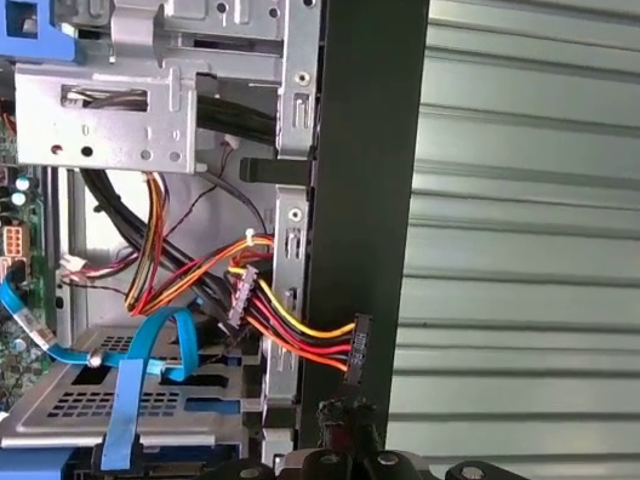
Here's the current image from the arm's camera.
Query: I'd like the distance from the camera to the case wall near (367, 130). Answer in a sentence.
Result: Along the camera's viewing axis, the case wall near (367, 130) is 6.6 inches out.
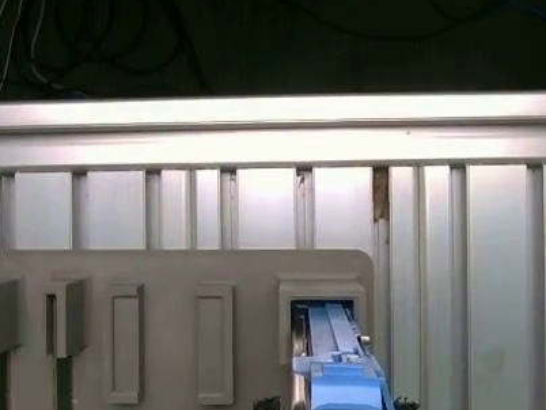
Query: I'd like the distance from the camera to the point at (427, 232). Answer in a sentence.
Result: Along the camera's viewing axis, the point at (427, 232) is 11.0 inches out.
